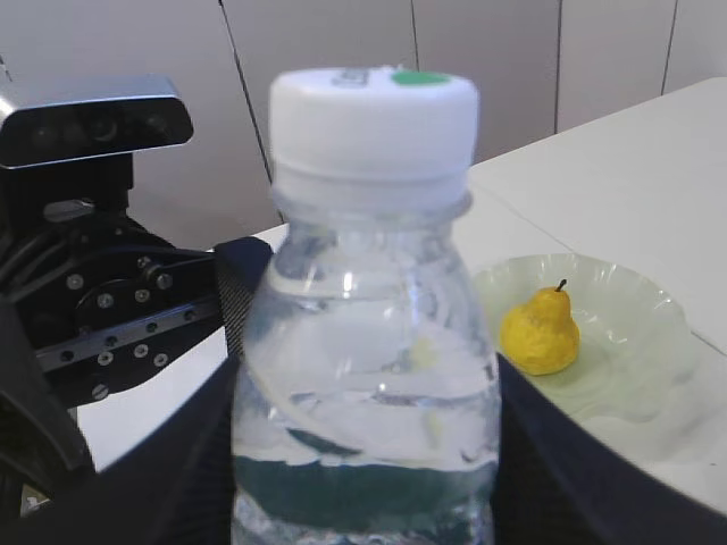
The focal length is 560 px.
Give me the depth of the pear at <540, 332>. Roughly is fine. Tell me briefly. Estimated at 55 centimetres.
please estimate depth for the plate at <613, 342>
Roughly is fine. Tell me briefly. Roughly 60 centimetres.
Need the farther of point <537, 204> and point <461, 453> from the camera. Answer in a sentence. Point <537, 204> is the farther one.
Find the depth of point <128, 429>. Roughly is fine. Tell me briefly. Somewhere near 60 centimetres.
